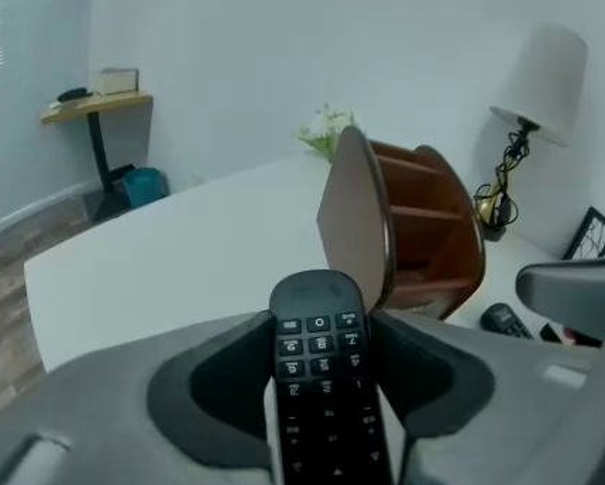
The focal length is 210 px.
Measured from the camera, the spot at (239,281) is 0.184 m away.
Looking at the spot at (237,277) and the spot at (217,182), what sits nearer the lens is the spot at (237,277).
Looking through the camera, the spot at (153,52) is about 0.754 m away.
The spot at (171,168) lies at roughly 1.111 m from the camera.
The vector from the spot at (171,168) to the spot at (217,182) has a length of 1.102 m.
